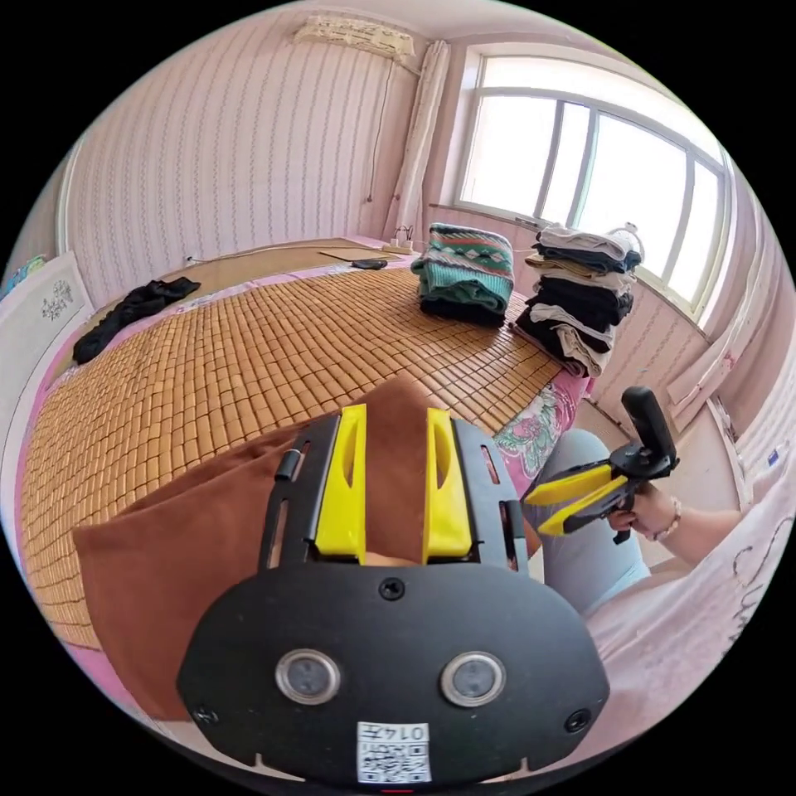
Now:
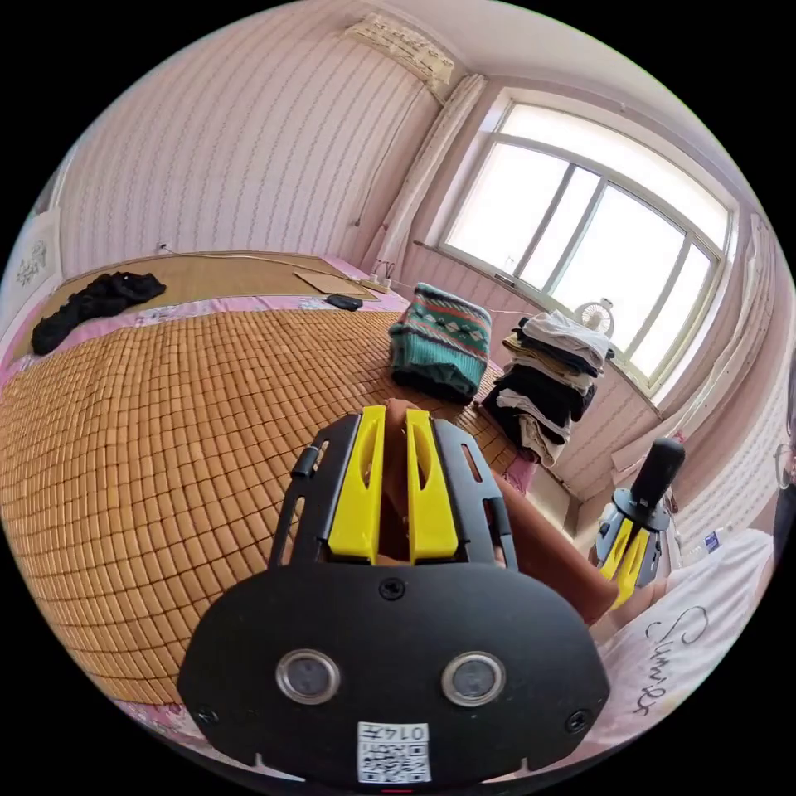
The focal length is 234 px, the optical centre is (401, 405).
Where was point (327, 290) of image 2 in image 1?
[351, 258]
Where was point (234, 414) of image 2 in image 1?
[272, 351]
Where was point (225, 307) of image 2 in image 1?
[257, 284]
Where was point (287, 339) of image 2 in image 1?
[317, 295]
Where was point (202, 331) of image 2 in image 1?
[239, 303]
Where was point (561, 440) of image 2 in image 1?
[605, 347]
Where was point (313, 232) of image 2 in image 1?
[329, 216]
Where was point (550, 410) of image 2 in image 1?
[587, 317]
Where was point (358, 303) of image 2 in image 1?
[382, 262]
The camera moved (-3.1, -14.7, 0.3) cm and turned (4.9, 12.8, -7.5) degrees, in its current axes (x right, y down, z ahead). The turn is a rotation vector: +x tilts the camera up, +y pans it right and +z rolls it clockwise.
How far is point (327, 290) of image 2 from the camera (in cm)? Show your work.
Same point in image 1: (351, 258)
Lens distortion: too large to triangulate
Estimated depth ~ 108.8 cm
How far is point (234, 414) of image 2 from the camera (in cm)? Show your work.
Same point in image 1: (272, 351)
Lens distortion: too large to triangulate
Estimated depth ~ 40.0 cm
